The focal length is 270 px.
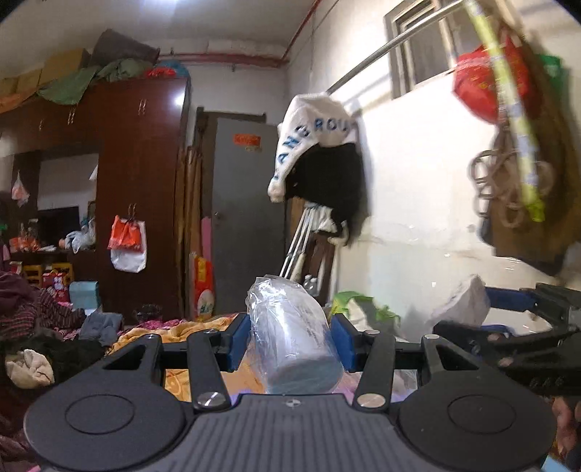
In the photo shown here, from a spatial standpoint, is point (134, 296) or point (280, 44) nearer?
point (134, 296)

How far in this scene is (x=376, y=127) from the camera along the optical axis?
121.5 cm

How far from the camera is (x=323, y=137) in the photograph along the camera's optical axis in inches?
51.78

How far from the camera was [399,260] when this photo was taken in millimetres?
1118

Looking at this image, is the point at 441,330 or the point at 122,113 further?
the point at 122,113

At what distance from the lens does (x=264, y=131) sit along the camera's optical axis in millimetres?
2557

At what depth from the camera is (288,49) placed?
2.175 m

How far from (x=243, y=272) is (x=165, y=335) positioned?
1614 mm

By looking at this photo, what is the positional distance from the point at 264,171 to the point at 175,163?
0.910 metres

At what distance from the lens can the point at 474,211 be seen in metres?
0.721

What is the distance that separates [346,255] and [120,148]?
2.077m

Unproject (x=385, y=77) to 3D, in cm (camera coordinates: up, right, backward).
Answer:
(90.6, 47.6, -107.9)

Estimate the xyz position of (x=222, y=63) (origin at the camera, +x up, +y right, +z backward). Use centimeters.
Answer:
(224.6, -79.0, -247.0)

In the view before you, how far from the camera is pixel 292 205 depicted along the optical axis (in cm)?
280.7

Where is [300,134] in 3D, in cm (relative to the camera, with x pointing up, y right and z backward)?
(59.3, 5.0, -121.2)

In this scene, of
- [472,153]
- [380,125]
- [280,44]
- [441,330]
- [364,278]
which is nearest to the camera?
[441,330]

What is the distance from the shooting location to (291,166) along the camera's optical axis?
3.941 ft

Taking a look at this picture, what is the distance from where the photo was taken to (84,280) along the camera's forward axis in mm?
1953

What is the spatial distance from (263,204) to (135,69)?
1943mm

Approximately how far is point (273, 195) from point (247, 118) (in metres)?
1.826

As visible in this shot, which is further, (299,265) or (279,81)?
(279,81)

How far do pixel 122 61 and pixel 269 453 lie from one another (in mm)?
3002

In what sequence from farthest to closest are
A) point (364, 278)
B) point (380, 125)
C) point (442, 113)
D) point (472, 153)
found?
point (364, 278) → point (380, 125) → point (442, 113) → point (472, 153)
